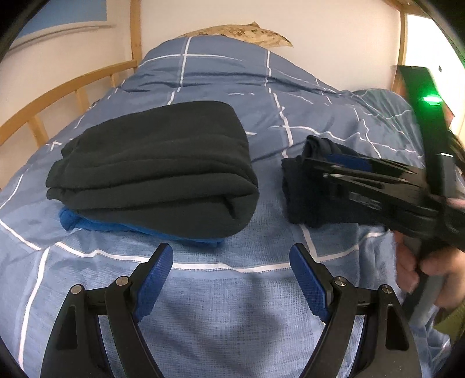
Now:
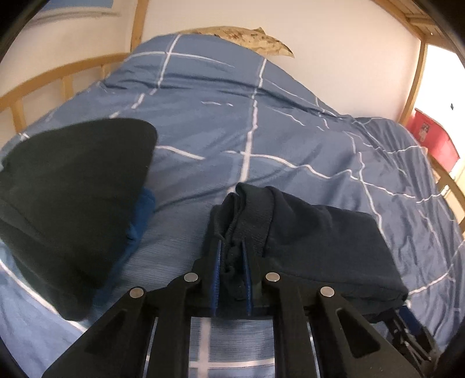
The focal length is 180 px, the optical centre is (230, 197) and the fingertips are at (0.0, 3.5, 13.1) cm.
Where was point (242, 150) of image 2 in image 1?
[282, 124]
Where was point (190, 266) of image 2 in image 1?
[281, 198]
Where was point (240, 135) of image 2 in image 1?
[275, 114]
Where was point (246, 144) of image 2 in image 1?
[283, 120]
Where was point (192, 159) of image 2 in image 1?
[249, 135]
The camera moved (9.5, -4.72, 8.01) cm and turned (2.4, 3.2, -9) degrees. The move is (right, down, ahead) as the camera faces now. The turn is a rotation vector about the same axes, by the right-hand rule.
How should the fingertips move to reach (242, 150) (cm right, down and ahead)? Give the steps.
In image 1: (282, 124)
Lens distortion: too large to triangulate
Estimated depth ≈ 28.4 cm
Right of the camera ≈ 1.9 cm
Down from the camera ≈ -7.7 cm
From the fingertips = (right, down, depth) - fingertips = (1.9, -7.7, 28.4) - (0.0, 3.5, 13.1) = (1.9, -11.2, 15.3) cm
Between the fingers? no
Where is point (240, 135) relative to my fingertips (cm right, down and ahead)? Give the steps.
In image 1: (275, 114)
Lens distortion: too large to triangulate
Estimated depth ≈ 31.7 cm
Right of the camera ≈ 1.9 cm
Down from the camera ≈ -11.6 cm
From the fingertips = (right, down, depth) - fingertips = (1.9, -11.6, 31.7) - (0.0, 3.5, 13.1) = (1.9, -15.1, 18.6) cm
Between the fingers? no
